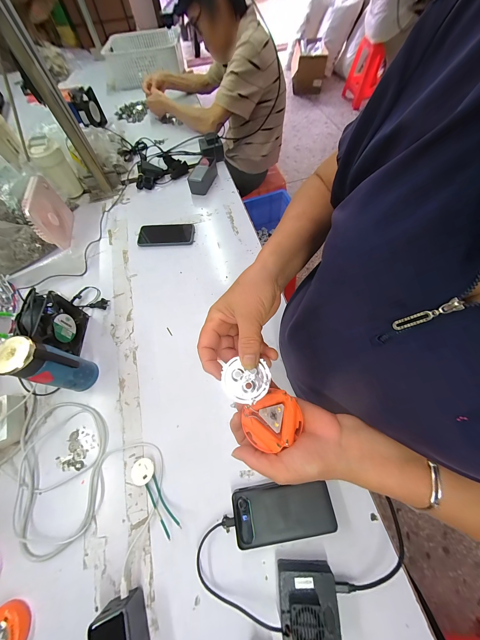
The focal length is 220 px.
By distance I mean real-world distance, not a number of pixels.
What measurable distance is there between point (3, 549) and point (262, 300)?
23.90 inches

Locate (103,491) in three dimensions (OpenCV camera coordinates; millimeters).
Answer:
(-248, 310, 403)

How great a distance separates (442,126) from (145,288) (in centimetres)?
58.7

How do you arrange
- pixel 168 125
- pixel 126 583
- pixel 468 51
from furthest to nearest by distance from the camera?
pixel 168 125 → pixel 126 583 → pixel 468 51

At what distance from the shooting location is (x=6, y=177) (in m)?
0.673

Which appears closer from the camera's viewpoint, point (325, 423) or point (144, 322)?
point (325, 423)

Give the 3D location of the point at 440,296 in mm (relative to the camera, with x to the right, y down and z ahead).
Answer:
(152, -18, 169)

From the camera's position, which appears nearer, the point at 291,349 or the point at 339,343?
the point at 339,343

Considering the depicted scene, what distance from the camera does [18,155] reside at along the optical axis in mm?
706

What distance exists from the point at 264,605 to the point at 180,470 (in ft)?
0.714

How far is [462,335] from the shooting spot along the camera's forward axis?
15.8 cm

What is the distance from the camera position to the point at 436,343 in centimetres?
17.1

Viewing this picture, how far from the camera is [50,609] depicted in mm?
343

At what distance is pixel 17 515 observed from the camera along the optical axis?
0.390 m

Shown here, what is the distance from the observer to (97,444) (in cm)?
43.5

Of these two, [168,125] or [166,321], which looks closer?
[166,321]

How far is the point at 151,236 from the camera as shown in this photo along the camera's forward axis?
2.096 ft

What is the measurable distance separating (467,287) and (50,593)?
2.208 feet

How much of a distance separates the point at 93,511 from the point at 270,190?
1.425 metres

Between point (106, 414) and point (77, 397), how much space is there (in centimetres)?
7.8

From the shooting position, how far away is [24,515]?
391 millimetres

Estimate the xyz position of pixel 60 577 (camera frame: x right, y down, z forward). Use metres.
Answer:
(-0.288, 0.413, 0.357)

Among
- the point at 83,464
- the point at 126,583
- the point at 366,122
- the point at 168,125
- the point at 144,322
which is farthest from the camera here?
the point at 168,125
